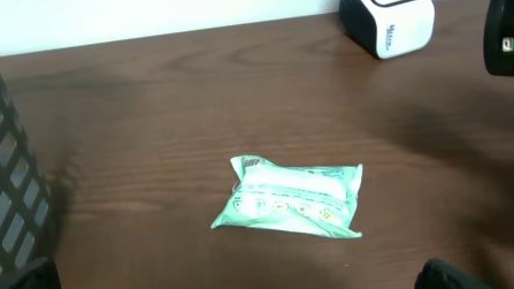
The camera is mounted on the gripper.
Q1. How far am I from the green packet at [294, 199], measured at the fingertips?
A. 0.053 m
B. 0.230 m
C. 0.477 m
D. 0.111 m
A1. B

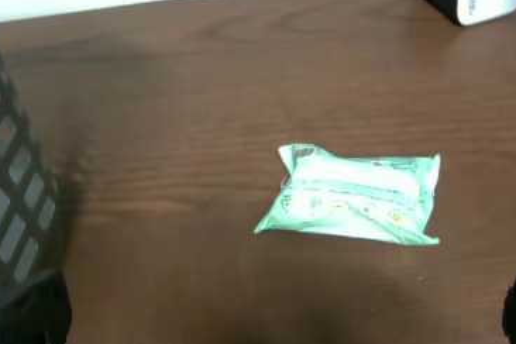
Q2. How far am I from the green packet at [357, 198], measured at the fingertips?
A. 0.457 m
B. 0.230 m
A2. B

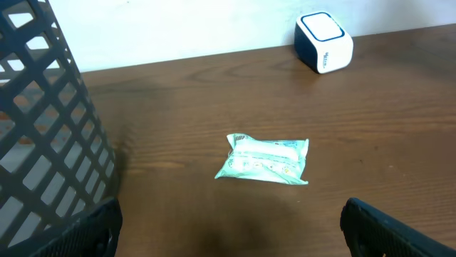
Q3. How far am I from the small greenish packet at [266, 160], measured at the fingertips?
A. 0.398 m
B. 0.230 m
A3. B

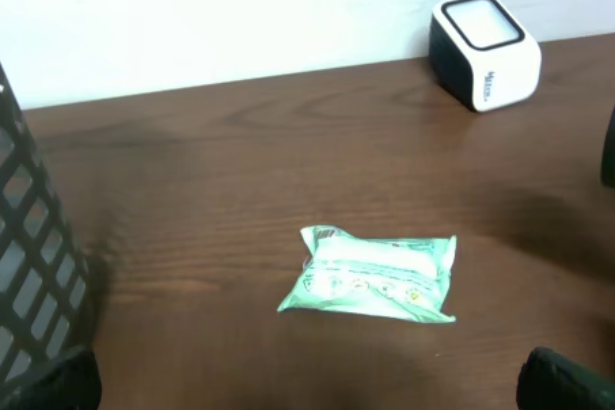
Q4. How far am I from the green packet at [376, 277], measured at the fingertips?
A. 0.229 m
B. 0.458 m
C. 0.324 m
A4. A

